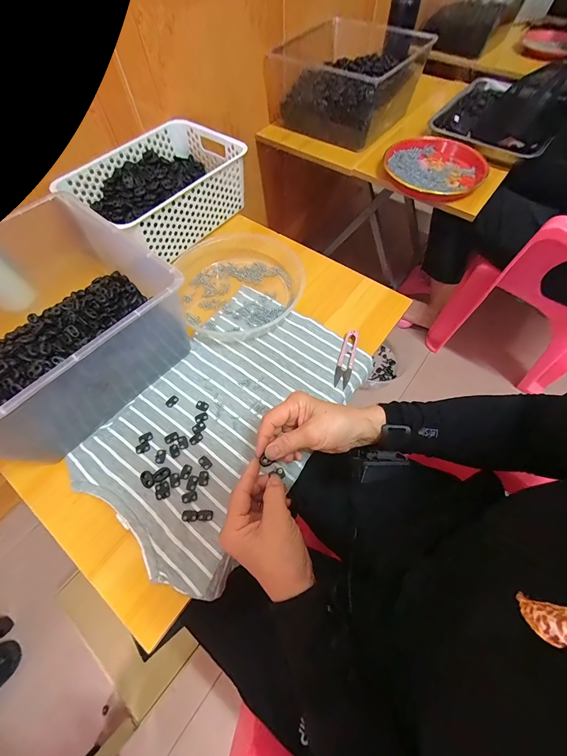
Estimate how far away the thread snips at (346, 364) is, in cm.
46.8
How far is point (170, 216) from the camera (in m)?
0.54
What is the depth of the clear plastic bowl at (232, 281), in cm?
53.3
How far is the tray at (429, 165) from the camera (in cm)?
69.3
